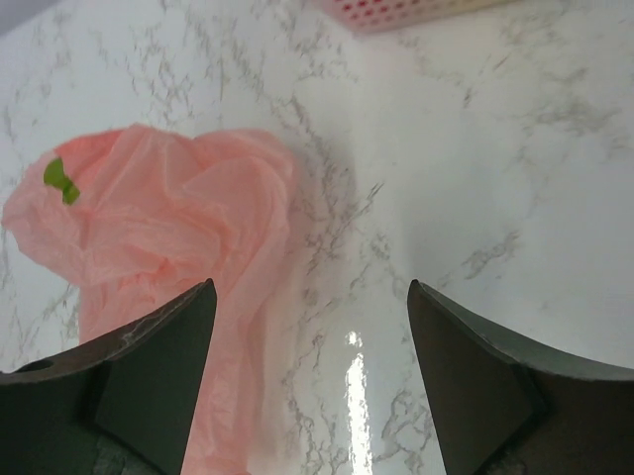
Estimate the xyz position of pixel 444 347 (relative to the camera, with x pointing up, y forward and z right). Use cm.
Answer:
(-3.1, 11.0, 3.7)

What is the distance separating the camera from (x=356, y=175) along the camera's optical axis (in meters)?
0.282

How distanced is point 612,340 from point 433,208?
120mm

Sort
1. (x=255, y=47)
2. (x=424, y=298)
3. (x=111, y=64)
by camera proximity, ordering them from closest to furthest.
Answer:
(x=424, y=298) < (x=255, y=47) < (x=111, y=64)

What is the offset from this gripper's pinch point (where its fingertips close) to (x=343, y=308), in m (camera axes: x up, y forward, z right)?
(-0.028, 0.119, 0.021)

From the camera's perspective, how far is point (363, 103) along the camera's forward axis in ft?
0.954

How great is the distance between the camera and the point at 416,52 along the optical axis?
0.280 m

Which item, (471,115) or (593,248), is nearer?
(593,248)

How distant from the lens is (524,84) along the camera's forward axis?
9.60 inches

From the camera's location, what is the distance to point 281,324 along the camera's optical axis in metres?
0.286

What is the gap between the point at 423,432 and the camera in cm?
23.2

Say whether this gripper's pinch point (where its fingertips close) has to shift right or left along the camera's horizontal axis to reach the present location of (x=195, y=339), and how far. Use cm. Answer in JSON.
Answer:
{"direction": "left", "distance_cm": 3.7}

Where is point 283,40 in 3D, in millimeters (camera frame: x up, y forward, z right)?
(173, 335, -27)

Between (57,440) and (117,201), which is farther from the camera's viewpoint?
(117,201)

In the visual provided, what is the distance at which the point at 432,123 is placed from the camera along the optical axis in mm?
265

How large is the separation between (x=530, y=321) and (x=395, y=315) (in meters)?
0.078

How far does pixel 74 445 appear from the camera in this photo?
0.213ft

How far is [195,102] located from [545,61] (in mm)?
289

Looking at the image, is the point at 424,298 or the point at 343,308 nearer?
the point at 424,298

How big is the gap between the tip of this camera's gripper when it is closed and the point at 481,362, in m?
0.075

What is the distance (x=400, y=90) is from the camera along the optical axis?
0.280 meters

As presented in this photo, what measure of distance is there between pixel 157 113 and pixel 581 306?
15.38 inches

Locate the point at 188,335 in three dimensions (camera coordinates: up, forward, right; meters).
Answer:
(-0.030, 0.118, -0.039)

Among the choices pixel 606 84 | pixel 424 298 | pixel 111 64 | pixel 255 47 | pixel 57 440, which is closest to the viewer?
pixel 57 440

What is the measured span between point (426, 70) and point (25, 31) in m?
0.583

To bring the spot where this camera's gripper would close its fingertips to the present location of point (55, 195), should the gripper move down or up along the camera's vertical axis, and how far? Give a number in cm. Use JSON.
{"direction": "up", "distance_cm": 4.2}

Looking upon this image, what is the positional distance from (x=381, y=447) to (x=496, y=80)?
24.7 centimetres
